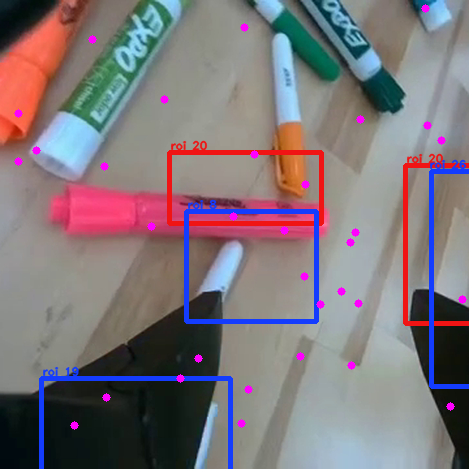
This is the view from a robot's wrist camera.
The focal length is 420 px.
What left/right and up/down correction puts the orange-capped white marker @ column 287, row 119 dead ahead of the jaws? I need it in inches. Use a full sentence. To aim the arm at the orange-capped white marker @ column 287, row 119, jog it 0.3 inches to the left and 1.5 inches up.
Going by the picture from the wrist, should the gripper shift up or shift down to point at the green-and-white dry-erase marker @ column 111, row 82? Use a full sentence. In the wrist camera image, pointing straight at the green-and-white dry-erase marker @ column 111, row 82 requires the gripper to move up.
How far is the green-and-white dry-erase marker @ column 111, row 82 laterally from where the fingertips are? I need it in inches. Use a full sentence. Measured sideways from the fingers, the position of the green-and-white dry-erase marker @ column 111, row 82 is 2.9 inches to the left.
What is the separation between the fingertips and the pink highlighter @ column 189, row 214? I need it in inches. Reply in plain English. Distance from the fingertips to the pink highlighter @ column 189, row 214: 3.2 inches.
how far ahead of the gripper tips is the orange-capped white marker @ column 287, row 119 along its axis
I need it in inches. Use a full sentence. The approach-axis offset between the TCP and the orange-capped white marker @ column 287, row 119 is 4.9 inches.
